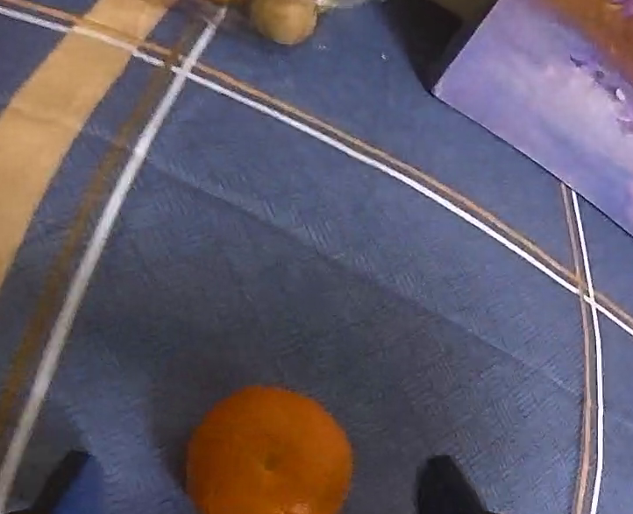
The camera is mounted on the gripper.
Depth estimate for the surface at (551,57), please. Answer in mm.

About 222 millimeters from the camera.

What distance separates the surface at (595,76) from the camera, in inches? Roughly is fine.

Close to 9 inches.

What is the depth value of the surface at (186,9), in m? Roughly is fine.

0.20 meters or so.

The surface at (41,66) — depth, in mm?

Somewhere near 156 millimeters.

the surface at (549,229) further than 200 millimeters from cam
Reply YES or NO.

YES

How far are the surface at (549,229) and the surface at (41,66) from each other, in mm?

222 millimeters

